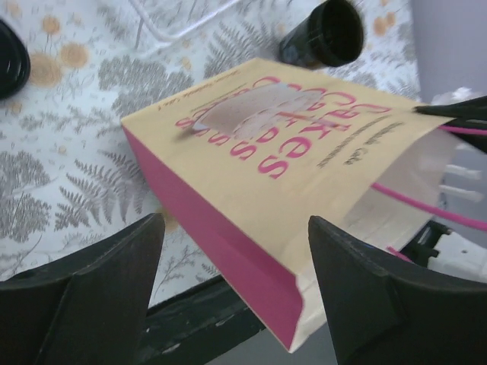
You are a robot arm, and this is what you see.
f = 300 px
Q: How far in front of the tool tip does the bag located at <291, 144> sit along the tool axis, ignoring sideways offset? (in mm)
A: 90 millimeters.
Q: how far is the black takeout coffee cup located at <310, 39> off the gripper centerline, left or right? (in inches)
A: I'd say 4 inches right.
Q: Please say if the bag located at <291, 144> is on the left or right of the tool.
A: I'm going with right.
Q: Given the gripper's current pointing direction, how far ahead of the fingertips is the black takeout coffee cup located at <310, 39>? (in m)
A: Approximately 0.33 meters.
